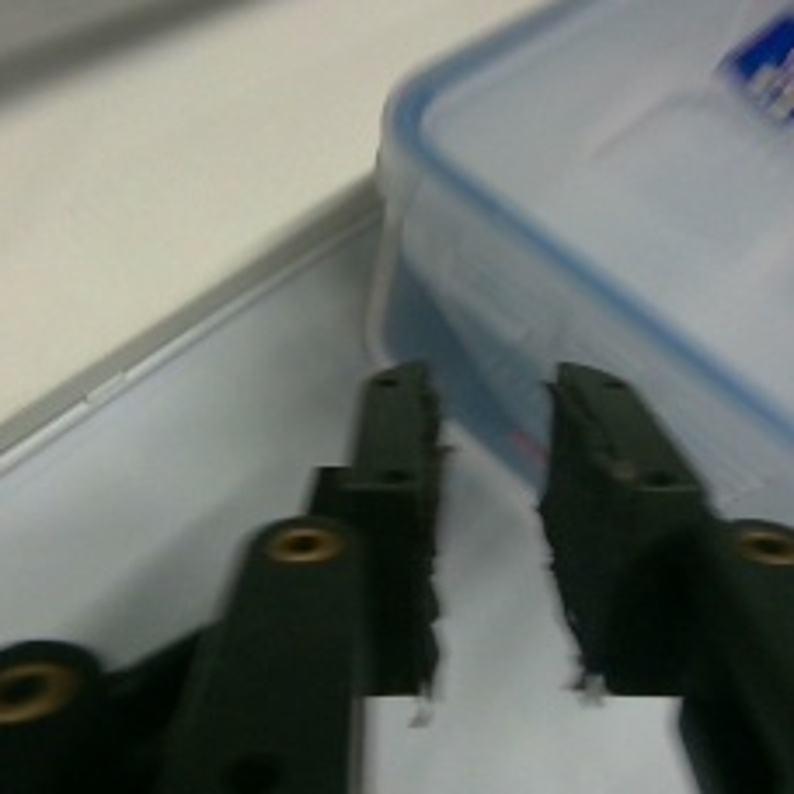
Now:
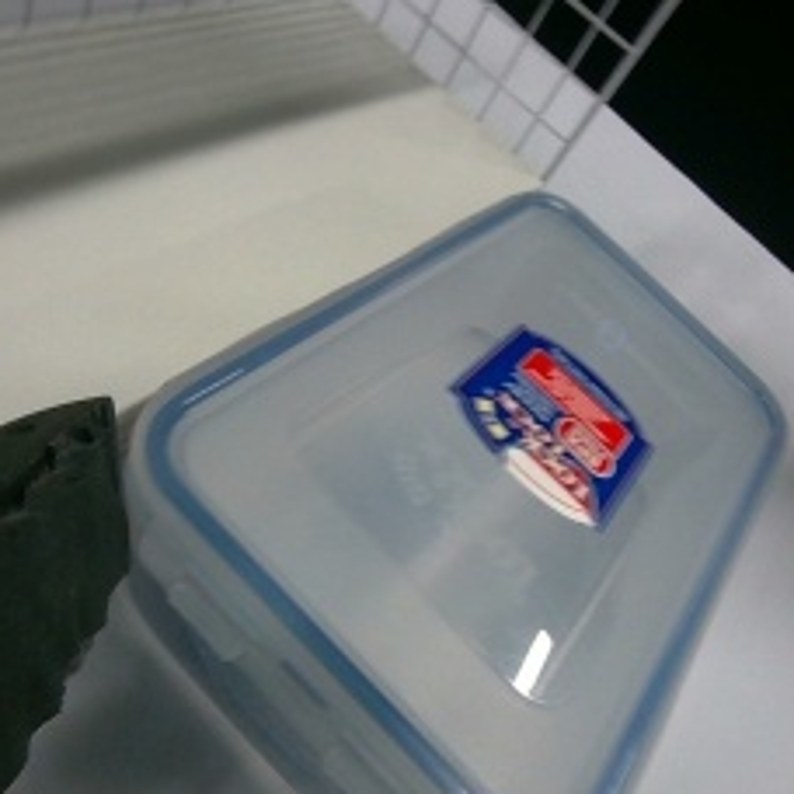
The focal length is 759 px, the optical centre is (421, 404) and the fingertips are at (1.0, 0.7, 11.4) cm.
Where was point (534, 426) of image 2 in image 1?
out of view
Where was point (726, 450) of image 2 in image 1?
out of view
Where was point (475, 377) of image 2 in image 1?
[743, 61]
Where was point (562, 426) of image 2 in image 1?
out of view
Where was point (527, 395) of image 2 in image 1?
out of view
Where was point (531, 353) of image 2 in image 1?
out of view
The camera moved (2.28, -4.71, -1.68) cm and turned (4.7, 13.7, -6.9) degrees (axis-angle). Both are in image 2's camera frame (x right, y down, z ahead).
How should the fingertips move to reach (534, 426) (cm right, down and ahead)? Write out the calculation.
In image 1: out of view, so can't triangulate
Estimated depth ≈ 19.6 cm
Right of the camera = (x - centre x) × depth / focal length = (534 - 421) × 19.6 / 759 = 2.9 cm
Down from the camera = (y - centre y) × depth / focal length = (426 - 404) × 19.6 / 759 = 0.6 cm
Offset = (right, down, depth) - fingertips = (2.9, 0.6, 19.6) - (1.0, 0.7, 11.4) = (1.9, -0.1, 8.2) cm
Is that point where the fingertips would close? no
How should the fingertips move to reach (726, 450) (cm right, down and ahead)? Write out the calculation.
In image 1: out of view, so can't triangulate
Estimated depth ≈ 23.0 cm
Right of the camera = (x - centre x) × depth / focal length = (726 - 421) × 23.0 / 759 = 9.2 cm
Down from the camera = (y - centre y) × depth / focal length = (450 - 404) × 23.0 / 759 = 1.4 cm
Offset = (right, down, depth) - fingertips = (9.2, 1.4, 23.0) - (1.0, 0.7, 11.4) = (8.2, 0.7, 11.6) cm
Is that point where the fingertips would close? no
